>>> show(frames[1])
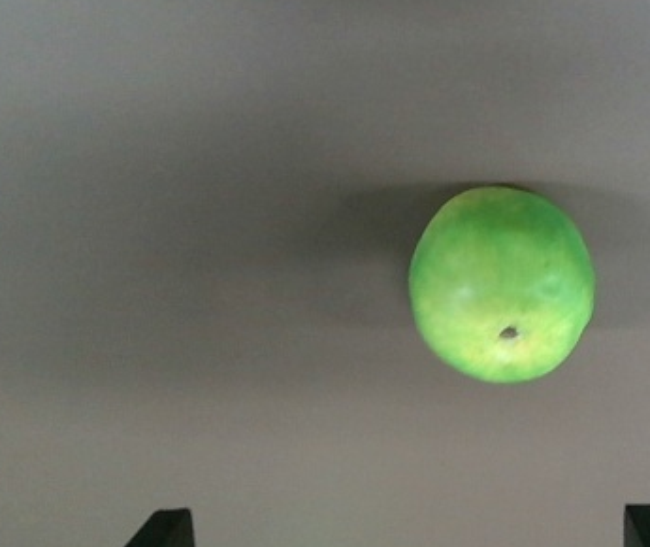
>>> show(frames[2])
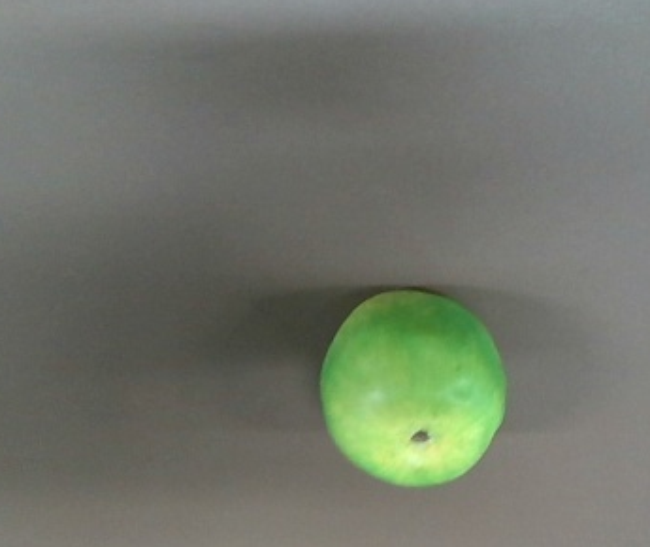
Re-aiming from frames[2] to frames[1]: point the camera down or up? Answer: down
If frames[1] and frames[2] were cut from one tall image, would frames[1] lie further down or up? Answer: down
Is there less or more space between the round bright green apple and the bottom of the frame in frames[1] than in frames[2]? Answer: more
